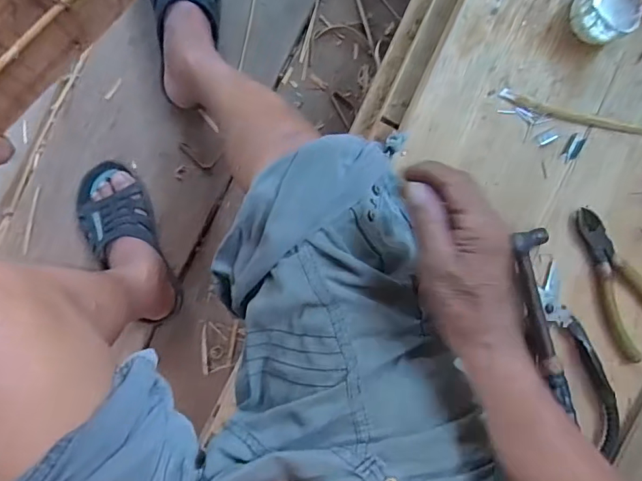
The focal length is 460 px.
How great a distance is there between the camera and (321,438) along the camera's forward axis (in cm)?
34.4

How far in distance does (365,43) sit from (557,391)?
0.589 metres

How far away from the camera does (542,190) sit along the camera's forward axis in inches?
17.51

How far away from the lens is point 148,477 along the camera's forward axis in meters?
0.333

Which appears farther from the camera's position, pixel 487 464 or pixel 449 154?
pixel 449 154

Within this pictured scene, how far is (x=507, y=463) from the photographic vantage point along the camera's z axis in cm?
30.8

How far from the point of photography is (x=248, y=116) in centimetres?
48.5

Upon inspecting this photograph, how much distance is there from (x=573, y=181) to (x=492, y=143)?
0.303 feet

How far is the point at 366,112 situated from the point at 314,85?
21.7 cm

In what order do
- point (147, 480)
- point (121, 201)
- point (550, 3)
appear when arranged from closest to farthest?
point (147, 480), point (550, 3), point (121, 201)

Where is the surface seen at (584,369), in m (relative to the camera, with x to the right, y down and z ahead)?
(0.271, 0.132, 0.455)

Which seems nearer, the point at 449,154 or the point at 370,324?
the point at 370,324

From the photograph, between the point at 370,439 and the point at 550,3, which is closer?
the point at 370,439

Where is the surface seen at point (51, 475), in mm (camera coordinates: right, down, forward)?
(-159, 139, 287)

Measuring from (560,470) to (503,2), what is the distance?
0.405 m

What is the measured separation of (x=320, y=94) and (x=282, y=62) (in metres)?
0.076

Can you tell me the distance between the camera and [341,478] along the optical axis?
0.329m

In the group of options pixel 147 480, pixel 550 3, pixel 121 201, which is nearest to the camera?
pixel 147 480

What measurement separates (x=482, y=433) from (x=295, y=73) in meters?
0.598

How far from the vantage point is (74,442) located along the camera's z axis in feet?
0.976

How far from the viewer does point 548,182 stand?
0.445 meters

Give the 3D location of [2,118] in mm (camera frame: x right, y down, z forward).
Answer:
(-164, -63, 252)

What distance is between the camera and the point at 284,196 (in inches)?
13.83
